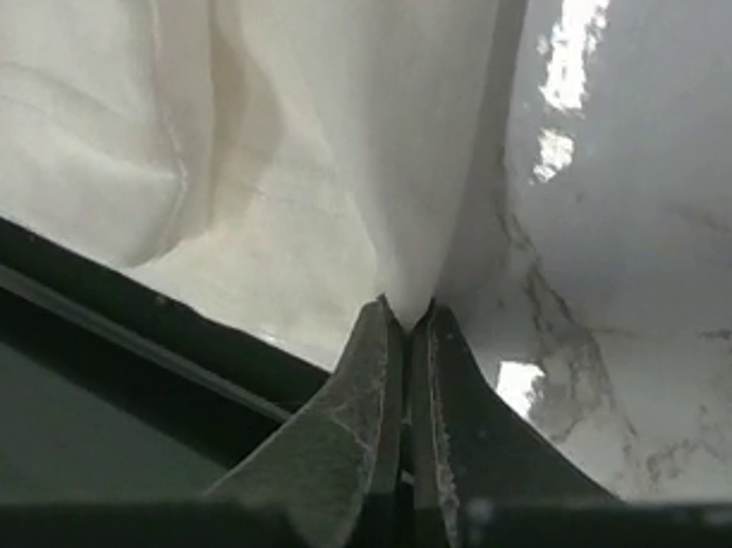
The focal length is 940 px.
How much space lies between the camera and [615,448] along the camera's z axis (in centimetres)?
14.4

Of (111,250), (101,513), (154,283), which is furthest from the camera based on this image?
(154,283)

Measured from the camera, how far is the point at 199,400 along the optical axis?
20.2cm

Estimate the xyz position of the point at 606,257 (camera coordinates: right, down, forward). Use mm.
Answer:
(34, -2, 130)

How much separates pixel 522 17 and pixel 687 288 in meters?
0.04

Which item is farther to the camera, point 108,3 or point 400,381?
point 108,3

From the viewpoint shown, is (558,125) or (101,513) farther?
(558,125)

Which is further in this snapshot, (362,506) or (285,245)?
(285,245)

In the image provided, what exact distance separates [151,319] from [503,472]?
13.3 centimetres

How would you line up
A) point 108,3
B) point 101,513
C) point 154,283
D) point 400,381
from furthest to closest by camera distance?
point 154,283, point 108,3, point 400,381, point 101,513

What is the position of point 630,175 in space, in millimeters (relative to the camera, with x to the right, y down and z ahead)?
(35, -13, 123)

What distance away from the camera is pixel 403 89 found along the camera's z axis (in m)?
0.13

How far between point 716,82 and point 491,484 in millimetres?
61

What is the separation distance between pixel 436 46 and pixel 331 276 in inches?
1.89

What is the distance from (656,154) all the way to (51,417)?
0.17 m

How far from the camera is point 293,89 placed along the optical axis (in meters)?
0.15

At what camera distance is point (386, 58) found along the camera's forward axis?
13.1 cm

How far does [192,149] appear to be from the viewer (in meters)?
0.15

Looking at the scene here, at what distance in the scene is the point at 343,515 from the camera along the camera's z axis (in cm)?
7.2

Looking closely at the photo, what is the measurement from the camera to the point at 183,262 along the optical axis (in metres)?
0.18

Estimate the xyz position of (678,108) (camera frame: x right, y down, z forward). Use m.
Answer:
(0.040, -0.021, 0.115)

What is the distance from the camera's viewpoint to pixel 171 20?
14.5 cm
